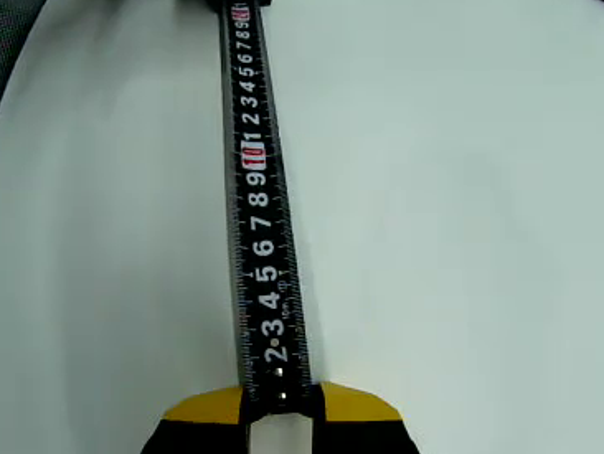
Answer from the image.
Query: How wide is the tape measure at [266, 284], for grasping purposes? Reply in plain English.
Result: Maybe 2.2 centimetres.
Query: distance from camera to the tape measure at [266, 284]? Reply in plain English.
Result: The camera is 12.1 centimetres from the tape measure at [266, 284].
